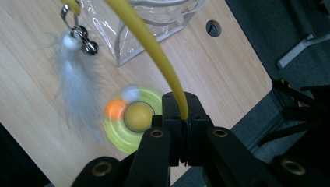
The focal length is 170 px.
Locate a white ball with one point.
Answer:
(129, 93)

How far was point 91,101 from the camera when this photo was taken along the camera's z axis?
1.171ft

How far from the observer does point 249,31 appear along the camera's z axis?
4.423 feet

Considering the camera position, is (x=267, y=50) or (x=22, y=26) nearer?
(x=22, y=26)

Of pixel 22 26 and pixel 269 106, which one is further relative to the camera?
pixel 269 106

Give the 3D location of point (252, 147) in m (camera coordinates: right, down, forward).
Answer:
(0.666, 0.406, 1.276)

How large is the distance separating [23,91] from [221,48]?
0.47 meters

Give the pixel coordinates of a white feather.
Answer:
[74, 89]

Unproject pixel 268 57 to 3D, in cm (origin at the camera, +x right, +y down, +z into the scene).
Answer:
(86.2, -29.8, 139.1)

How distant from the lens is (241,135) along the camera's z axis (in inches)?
49.45

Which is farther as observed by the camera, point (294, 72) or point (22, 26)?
point (294, 72)

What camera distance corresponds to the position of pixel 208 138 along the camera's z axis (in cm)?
7.1

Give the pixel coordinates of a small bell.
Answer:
(91,47)

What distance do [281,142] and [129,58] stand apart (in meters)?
1.50

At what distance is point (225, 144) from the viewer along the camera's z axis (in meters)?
0.07

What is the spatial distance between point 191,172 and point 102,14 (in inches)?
43.45

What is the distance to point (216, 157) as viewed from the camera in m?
0.06

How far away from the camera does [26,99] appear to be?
32.4cm

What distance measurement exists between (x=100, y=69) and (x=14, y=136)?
20.0 cm

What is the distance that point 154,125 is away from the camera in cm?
9.2

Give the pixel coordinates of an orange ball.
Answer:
[116,109]
